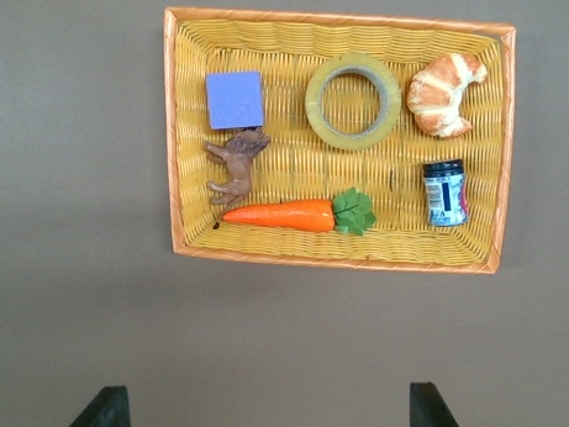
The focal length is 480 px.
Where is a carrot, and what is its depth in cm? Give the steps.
Location: (301, 215)
Edges: (224, 215), (333, 215)
Size in the image = 333 - 224 = 109 px
Actual size ≈ 13.9 cm
Distance = focal length × actual size / size in the image = 480 × 13.9 / 109 = 61.2 cm
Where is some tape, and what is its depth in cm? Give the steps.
Location: (356, 62)
Edges: (307, 117), (399, 86)
Size in the image = √((399 - 307)² + (117 - 86)²) = 97 px
Actual size ≈ 11.0 cm
Distance = focal length × actual size / size in the image = 480 × 11.0 / 97 = 54.4 cm
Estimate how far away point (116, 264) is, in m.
0.640
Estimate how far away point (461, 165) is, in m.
0.568
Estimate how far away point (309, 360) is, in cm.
65.4
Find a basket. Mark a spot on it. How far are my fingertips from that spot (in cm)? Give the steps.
Where the fingertips would meet: at (271, 391), depth ≈ 16.4 cm
Basket: at (284, 46), depth ≈ 56.7 cm
Ahead = object depth - fingertip depth = 56.7 - 16.4 = 40.3 cm
Right of the fingertips ≈ -1.1 cm
Down from the fingertips ≈ -26.4 cm
Total distance = √(ahead² + right² + down²) = √(40.3² + (-1.1)² + (-26.4)²) = 48.2 cm
